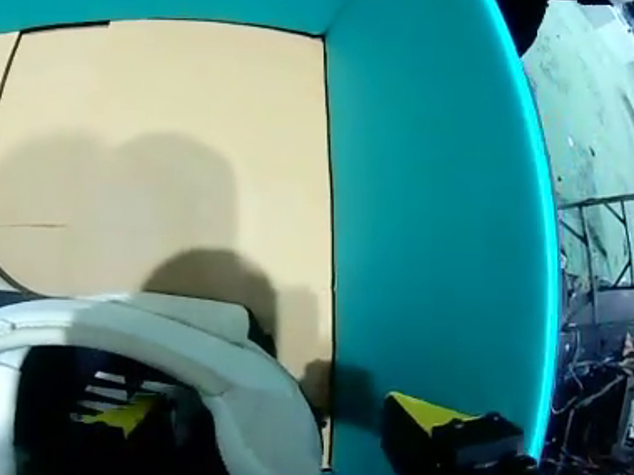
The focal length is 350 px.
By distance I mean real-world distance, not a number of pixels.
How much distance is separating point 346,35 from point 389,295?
0.153 m

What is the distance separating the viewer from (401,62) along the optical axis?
0.140 meters

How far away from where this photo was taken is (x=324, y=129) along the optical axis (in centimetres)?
21.3

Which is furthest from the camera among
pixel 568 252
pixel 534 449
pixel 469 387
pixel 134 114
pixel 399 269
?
pixel 568 252

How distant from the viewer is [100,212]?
0.520ft

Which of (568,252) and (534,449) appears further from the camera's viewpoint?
(568,252)

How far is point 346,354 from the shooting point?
18.1 centimetres

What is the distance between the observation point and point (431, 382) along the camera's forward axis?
0.383 ft

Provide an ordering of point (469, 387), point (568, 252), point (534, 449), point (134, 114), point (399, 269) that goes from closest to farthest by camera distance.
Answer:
point (534, 449) < point (469, 387) < point (399, 269) < point (134, 114) < point (568, 252)

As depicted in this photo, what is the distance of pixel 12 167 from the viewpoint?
0.460 feet

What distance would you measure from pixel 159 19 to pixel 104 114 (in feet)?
0.250

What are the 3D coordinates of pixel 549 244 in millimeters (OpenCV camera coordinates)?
(62, 0, 79)

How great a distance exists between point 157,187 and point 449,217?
0.463 ft

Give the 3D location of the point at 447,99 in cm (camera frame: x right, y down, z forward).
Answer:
(4.8, -5.0, 11.5)

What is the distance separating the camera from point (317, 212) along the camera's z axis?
203 mm

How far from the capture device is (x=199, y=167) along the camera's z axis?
0.593 ft

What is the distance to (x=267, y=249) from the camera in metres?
0.189

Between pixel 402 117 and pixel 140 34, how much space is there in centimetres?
16.6

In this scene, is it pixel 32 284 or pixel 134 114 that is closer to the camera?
pixel 32 284

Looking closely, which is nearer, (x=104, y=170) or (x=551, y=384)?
(x=551, y=384)

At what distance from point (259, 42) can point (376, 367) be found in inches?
7.99

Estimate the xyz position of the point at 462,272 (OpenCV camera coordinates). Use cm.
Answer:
(4.8, 1.0, 10.8)

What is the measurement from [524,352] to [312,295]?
12.9 centimetres
